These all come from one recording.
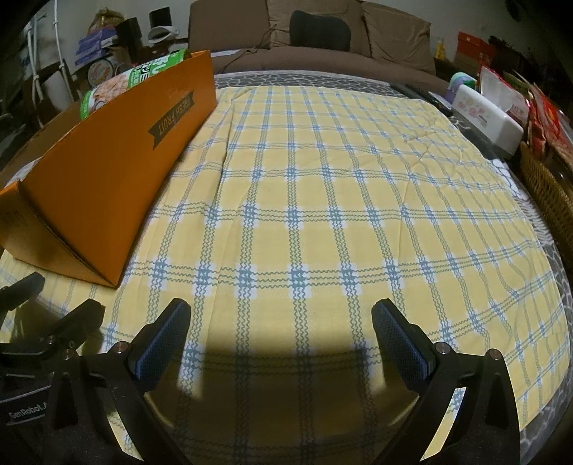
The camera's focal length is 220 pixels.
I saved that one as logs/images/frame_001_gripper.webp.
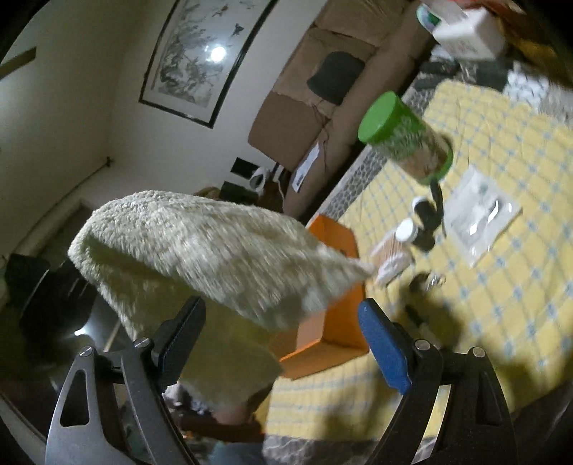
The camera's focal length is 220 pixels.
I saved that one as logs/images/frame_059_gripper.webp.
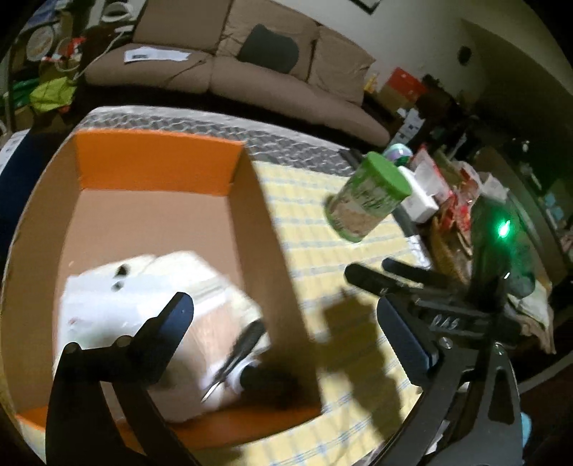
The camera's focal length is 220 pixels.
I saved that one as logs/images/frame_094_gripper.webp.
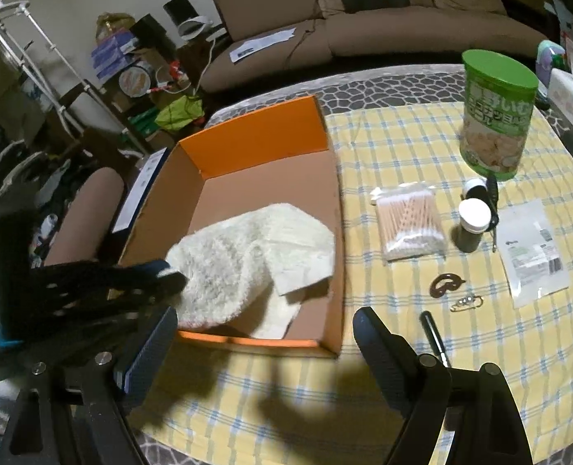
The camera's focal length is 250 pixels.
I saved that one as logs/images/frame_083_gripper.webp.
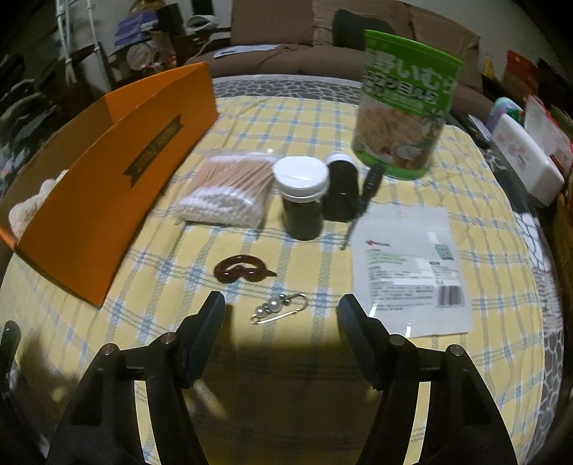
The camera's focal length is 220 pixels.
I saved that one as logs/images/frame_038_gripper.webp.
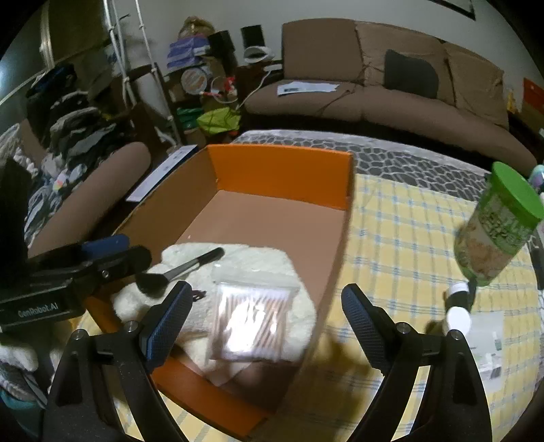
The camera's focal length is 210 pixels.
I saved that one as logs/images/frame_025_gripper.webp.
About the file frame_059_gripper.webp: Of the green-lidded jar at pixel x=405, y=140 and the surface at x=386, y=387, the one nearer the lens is the surface at x=386, y=387.
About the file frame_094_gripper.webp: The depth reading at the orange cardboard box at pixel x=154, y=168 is 243 mm.
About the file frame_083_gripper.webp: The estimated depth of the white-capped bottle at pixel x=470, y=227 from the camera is 189 mm.
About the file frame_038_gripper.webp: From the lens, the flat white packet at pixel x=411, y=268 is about 134 mm away.
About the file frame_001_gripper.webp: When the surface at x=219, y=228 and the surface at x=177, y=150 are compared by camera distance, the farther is the surface at x=177, y=150.
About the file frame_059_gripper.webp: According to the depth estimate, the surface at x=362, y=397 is 238 mm from the camera.
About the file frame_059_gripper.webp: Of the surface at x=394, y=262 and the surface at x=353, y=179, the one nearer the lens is the surface at x=394, y=262.
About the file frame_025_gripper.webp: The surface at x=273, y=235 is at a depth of 288 mm.
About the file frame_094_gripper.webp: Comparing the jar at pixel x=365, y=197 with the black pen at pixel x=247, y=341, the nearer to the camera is the black pen.
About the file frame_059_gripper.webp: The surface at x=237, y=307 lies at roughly 110 mm from the camera.
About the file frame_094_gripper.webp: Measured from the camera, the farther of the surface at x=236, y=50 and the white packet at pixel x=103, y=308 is the surface at x=236, y=50.
